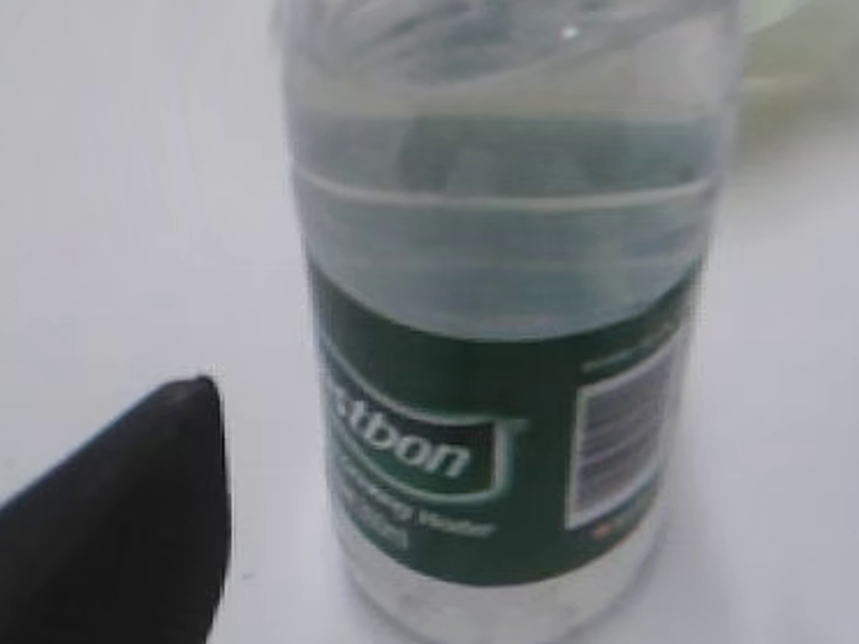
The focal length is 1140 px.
Please estimate the fingertips' distance from the bottle located at 512,438. (in m)

Distance is 0.030 m.

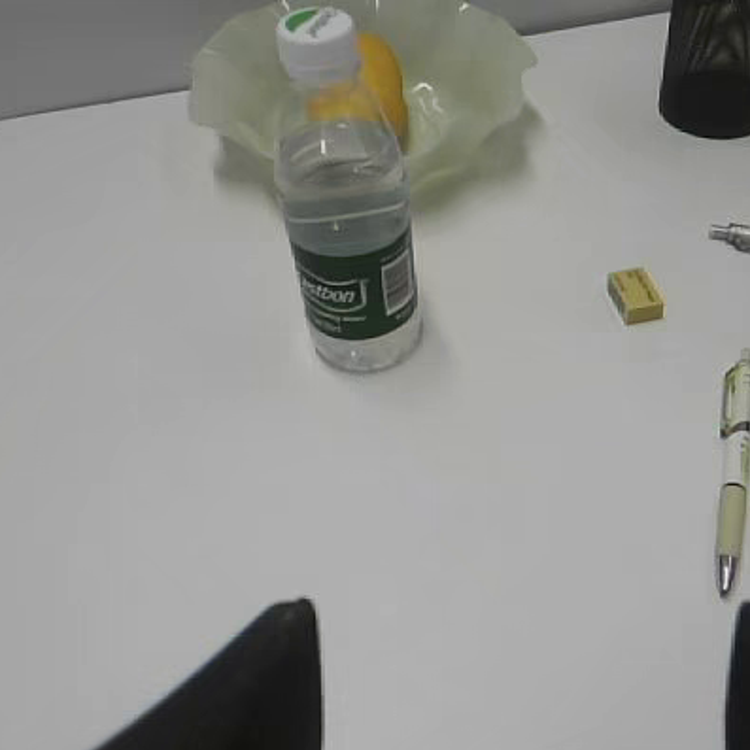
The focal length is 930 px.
Please estimate the fingertips' distance from the bottle located at 339,169. (in m)

Distance is 0.324 m.

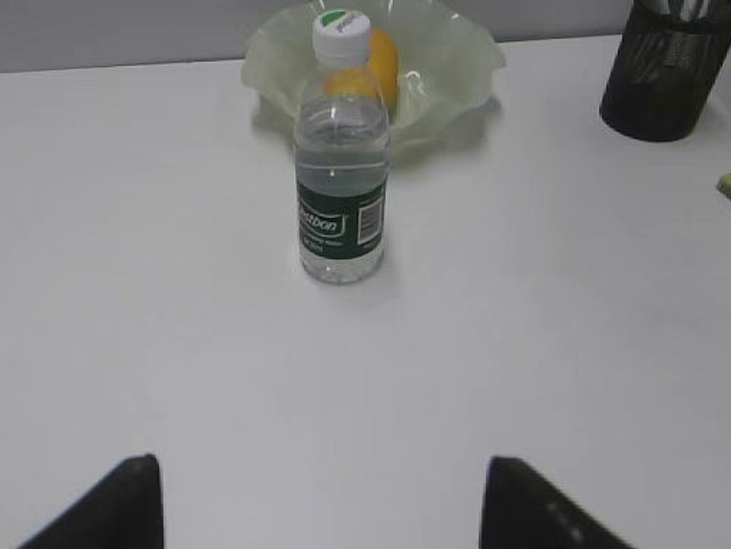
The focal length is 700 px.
Please estimate the fingertips' distance from the bottle located at 343,125. (in m)

Distance is 0.320 m.

